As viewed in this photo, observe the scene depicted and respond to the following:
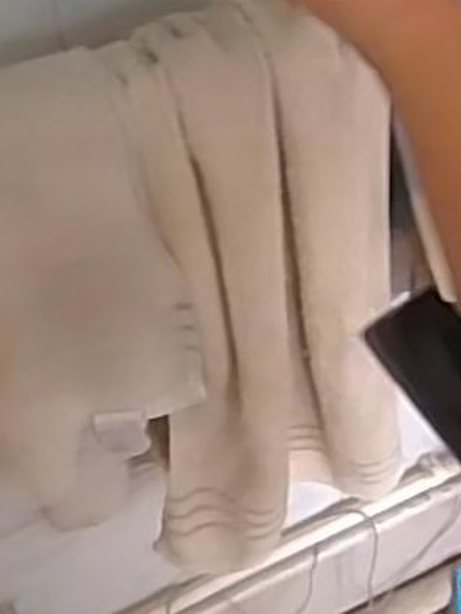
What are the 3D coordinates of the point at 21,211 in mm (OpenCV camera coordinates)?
(-103, -47, 491)

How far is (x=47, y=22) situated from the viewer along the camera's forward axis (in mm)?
598

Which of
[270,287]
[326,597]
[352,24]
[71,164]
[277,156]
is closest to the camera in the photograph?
[352,24]

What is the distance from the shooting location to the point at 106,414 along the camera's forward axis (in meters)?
0.63

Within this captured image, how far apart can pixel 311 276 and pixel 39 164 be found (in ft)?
0.70

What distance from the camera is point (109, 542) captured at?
3.443ft

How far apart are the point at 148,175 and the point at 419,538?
0.93m

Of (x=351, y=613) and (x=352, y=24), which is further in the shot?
(x=351, y=613)

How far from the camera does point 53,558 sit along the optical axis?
3.404 ft

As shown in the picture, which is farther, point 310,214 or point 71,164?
point 310,214

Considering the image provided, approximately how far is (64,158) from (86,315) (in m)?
0.10

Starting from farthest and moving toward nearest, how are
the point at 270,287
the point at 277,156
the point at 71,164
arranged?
1. the point at 270,287
2. the point at 277,156
3. the point at 71,164

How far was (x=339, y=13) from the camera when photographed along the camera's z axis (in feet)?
1.15

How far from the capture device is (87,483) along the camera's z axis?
719 mm

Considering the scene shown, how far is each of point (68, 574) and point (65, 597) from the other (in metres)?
0.02

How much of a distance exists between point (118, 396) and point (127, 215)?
0.14 m

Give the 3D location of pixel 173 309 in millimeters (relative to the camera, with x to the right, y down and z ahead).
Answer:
(-34, 2, 585)

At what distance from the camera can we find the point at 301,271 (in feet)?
2.07

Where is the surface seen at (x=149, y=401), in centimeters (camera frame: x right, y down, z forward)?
(-5.2, 6.0, 63.2)

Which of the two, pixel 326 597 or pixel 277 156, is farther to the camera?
pixel 326 597

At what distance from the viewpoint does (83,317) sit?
556mm

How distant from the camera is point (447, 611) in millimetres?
1368

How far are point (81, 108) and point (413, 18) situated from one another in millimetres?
201
